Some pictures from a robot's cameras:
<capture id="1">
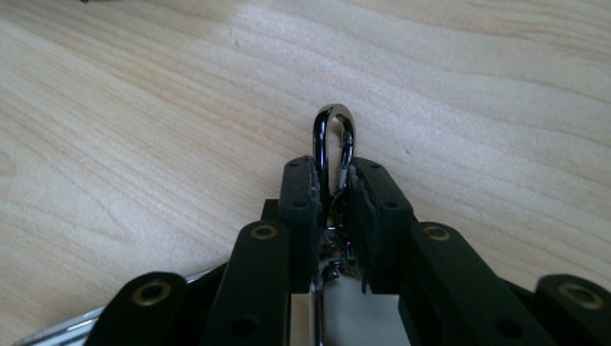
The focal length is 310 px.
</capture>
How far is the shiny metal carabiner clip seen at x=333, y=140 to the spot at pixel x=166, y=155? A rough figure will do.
Roughly 60 millimetres in a straight line.
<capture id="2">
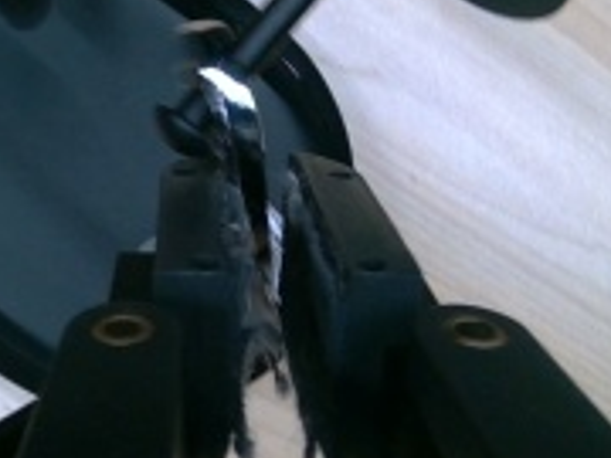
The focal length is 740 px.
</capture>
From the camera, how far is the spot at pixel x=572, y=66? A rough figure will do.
About 297 millimetres.
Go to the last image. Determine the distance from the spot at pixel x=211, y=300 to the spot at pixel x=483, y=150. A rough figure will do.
roughly 232 millimetres
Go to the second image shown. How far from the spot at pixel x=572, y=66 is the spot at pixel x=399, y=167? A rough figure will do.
Somewhere around 78 millimetres.
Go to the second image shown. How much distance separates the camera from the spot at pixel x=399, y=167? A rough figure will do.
289 millimetres from the camera.
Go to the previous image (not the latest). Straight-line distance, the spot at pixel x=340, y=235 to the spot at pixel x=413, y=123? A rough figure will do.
Just about 51 millimetres.
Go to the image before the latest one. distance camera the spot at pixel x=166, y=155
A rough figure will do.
About 113 millimetres from the camera.
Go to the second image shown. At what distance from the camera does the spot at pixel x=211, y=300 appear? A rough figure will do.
Depth: 77 millimetres.
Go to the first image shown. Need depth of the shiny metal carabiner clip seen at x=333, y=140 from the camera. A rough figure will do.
Depth: 105 millimetres.
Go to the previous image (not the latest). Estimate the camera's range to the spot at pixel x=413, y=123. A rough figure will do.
Approximately 114 millimetres.
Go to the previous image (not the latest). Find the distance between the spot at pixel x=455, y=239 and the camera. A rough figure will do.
Depth: 69 millimetres.
